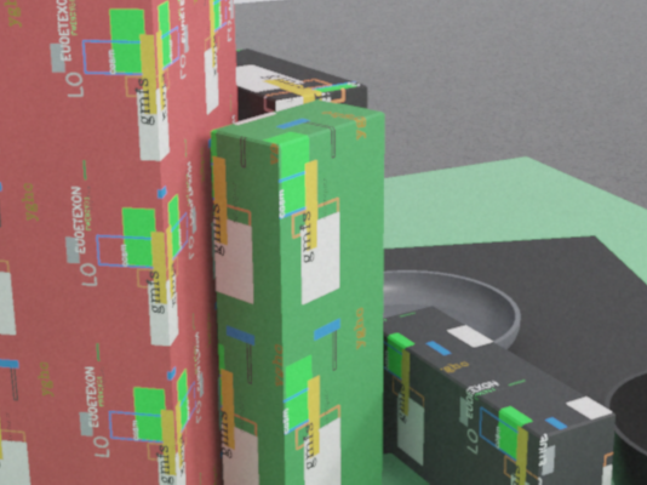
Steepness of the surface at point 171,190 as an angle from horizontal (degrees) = 90
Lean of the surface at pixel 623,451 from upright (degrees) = 2
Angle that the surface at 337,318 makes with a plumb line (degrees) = 0
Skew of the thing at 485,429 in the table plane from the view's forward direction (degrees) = 30
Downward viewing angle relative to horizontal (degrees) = 21
